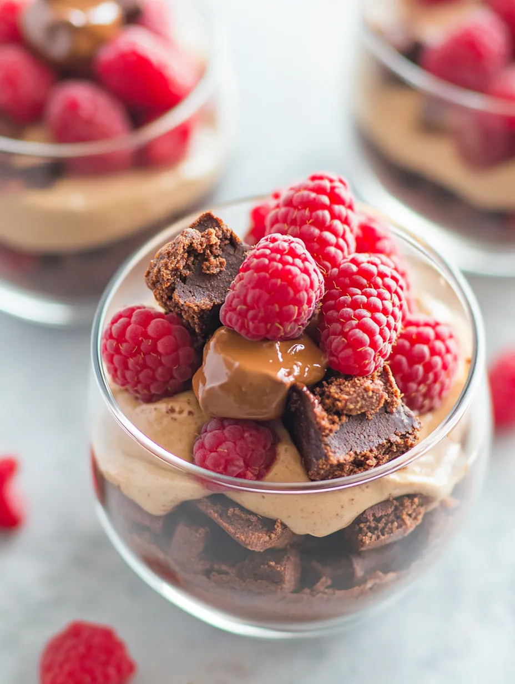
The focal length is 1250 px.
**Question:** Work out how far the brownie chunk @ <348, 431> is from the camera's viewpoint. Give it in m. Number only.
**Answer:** 0.250

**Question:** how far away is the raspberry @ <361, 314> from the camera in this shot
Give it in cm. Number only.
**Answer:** 25.2

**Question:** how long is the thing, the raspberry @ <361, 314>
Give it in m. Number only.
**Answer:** 0.025

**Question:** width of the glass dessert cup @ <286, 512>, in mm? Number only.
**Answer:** 82

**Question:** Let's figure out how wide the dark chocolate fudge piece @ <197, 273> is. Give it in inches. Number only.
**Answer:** 0.9

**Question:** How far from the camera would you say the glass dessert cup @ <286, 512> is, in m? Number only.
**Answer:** 0.248

